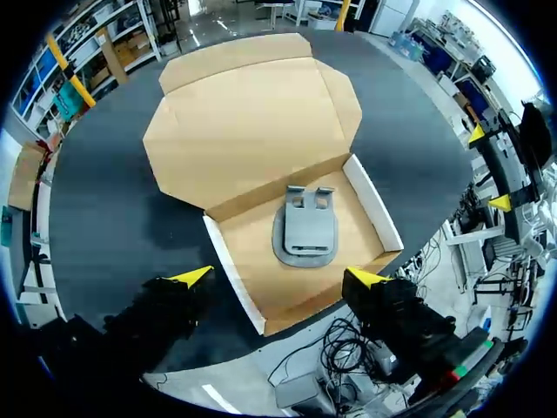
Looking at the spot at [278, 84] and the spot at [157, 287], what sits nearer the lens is the spot at [157, 287].
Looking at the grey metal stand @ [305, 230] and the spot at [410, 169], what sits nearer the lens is the grey metal stand @ [305, 230].
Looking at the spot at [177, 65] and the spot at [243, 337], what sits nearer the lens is the spot at [177, 65].
